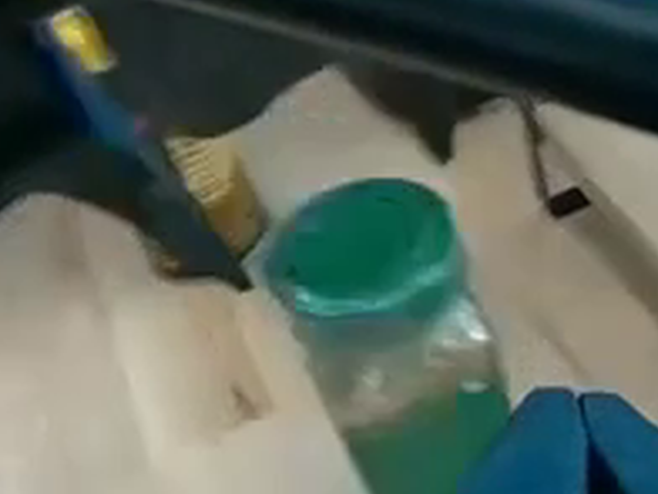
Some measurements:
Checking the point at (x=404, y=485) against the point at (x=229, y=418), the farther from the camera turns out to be the point at (x=229, y=418).
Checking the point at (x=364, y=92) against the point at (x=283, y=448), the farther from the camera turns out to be the point at (x=364, y=92).
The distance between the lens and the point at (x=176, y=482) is 35.0 centimetres.
